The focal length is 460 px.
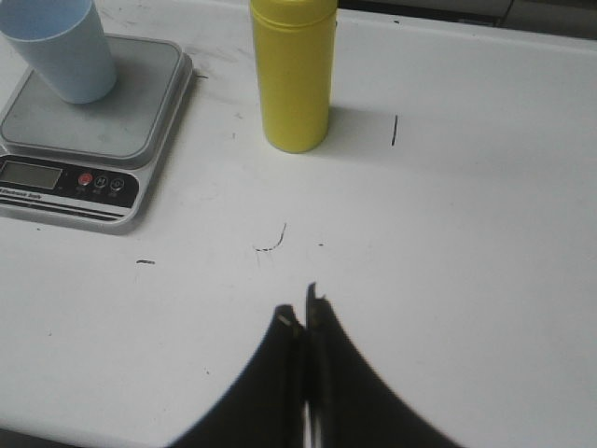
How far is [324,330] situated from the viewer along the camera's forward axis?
0.095 meters

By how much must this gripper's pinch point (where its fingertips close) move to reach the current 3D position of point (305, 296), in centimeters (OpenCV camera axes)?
(0.5, 3.6, 25.9)

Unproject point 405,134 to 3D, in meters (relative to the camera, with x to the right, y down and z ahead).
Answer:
(0.108, -0.077, 0.454)

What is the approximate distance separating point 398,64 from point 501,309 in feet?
0.904

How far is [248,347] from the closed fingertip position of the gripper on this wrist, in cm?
25.3

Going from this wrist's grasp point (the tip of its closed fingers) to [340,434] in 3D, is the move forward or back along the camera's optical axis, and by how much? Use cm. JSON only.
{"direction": "back", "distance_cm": 5.4}

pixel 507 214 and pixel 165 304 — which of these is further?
pixel 507 214

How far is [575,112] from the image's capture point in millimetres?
464

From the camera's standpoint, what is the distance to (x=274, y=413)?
2.70 inches

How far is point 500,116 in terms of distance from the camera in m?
0.464

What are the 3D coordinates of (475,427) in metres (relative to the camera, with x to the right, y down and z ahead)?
(0.126, 0.151, 0.326)

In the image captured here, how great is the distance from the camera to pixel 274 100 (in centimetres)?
38.4

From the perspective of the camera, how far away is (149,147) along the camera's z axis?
40.6 cm

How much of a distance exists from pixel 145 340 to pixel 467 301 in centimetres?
25.7

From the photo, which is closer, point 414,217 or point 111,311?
point 111,311

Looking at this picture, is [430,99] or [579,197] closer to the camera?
[579,197]

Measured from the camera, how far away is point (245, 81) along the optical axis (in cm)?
48.8

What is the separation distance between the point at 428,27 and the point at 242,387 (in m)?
0.531

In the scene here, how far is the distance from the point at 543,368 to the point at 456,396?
7.0 centimetres

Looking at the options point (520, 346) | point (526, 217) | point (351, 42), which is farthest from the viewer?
point (351, 42)

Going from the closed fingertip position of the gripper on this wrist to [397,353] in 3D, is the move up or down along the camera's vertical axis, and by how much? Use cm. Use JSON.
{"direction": "down", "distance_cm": 7.5}

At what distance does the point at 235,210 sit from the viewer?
0.413 meters

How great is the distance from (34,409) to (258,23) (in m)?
0.318

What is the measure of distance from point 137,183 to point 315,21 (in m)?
0.204

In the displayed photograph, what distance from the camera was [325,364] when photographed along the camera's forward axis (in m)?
0.083

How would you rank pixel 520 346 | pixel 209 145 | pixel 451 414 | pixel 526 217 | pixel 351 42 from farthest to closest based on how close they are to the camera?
pixel 351 42 > pixel 209 145 > pixel 526 217 > pixel 520 346 > pixel 451 414

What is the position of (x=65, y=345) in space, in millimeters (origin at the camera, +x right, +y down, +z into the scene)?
(-177, 102, 356)
